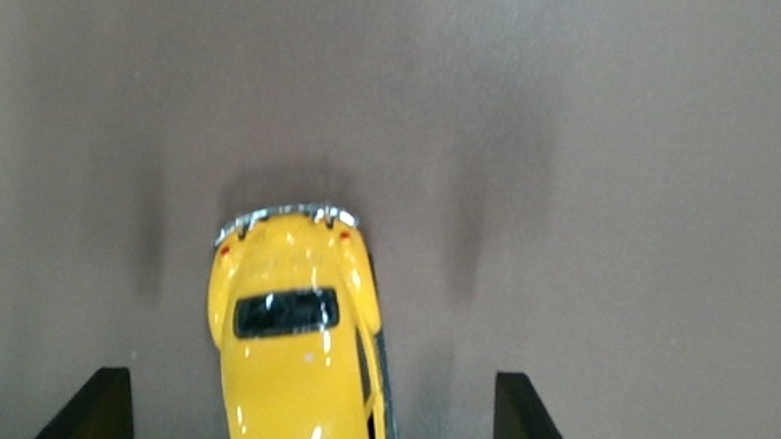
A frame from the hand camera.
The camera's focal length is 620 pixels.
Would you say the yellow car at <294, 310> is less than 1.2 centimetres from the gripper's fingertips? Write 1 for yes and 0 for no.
0
